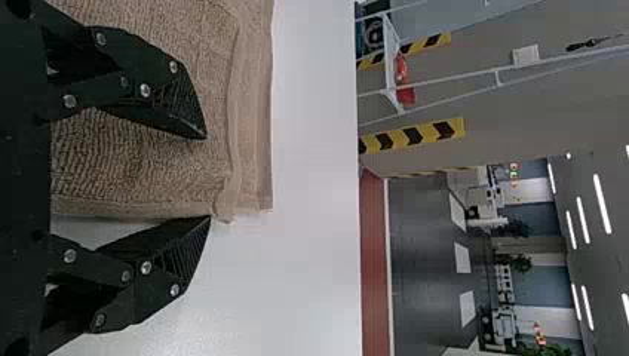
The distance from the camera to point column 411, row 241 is 3.51 metres.
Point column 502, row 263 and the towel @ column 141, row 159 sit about 13.70 metres from each other.
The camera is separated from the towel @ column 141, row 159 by 0.17 metres.
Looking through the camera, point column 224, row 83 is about 0.22 metres away.
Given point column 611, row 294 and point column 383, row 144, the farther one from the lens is point column 611, row 294.
